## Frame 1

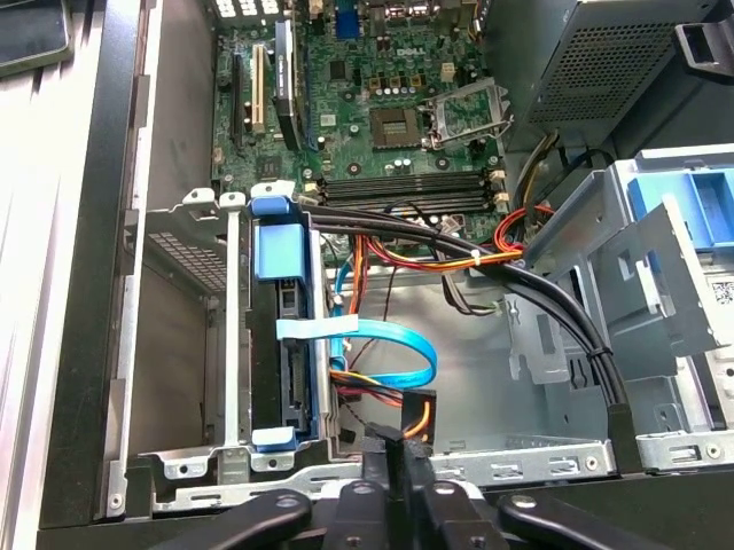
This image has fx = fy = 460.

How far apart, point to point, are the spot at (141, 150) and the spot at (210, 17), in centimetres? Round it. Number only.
28
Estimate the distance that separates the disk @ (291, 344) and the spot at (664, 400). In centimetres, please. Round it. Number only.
17
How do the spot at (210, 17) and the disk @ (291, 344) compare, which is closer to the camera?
disk @ (291, 344)
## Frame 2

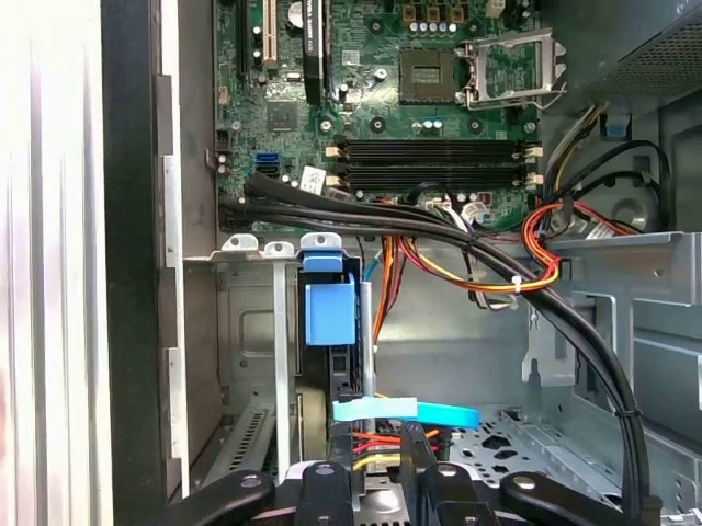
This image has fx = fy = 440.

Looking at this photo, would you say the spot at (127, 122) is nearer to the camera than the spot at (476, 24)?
yes
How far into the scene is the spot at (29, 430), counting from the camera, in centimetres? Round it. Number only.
33
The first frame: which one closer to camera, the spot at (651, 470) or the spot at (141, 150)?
spot at (651, 470)
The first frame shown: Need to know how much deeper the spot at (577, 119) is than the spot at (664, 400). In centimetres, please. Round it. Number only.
17
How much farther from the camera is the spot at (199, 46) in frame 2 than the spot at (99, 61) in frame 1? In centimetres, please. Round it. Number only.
6
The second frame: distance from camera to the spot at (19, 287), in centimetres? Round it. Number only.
33
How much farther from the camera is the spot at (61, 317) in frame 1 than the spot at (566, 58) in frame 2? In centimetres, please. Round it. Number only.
6
